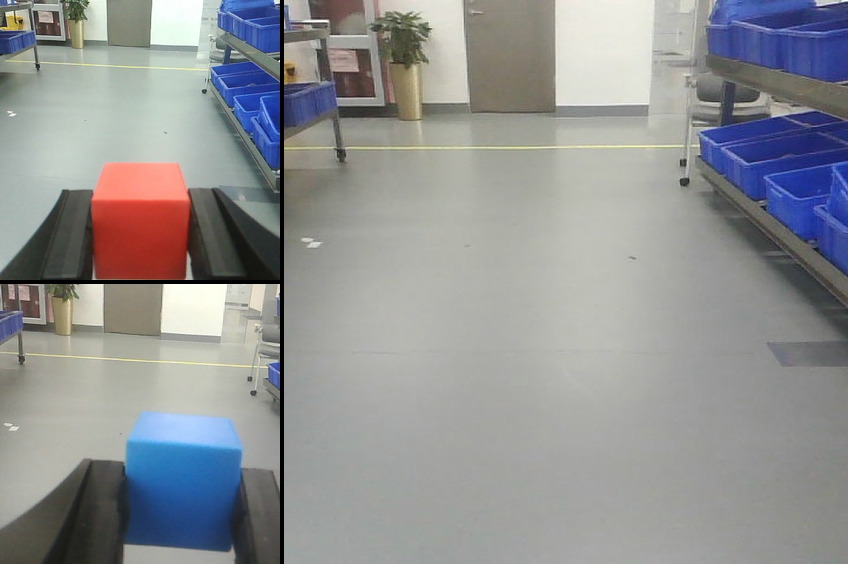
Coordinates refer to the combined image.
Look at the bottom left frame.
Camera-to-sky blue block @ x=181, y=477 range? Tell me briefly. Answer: Estimated at 10 cm.
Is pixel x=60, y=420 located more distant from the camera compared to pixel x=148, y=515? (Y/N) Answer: Y.
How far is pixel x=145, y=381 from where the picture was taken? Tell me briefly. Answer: Maybe 366 cm.
